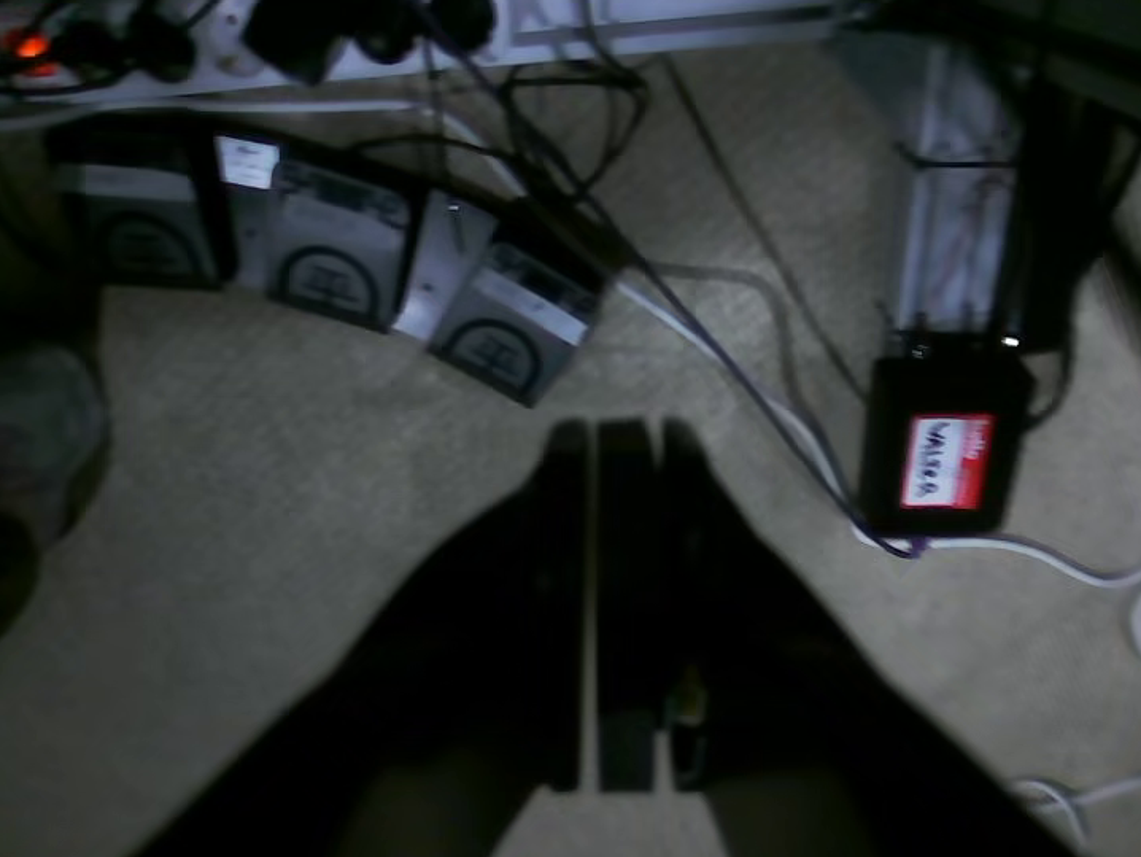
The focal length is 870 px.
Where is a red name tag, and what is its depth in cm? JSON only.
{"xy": [949, 449], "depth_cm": 59.1}
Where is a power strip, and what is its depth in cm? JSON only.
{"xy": [213, 19], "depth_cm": 44.4}
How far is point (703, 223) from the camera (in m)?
0.596
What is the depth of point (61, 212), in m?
0.586
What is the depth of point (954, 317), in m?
0.571
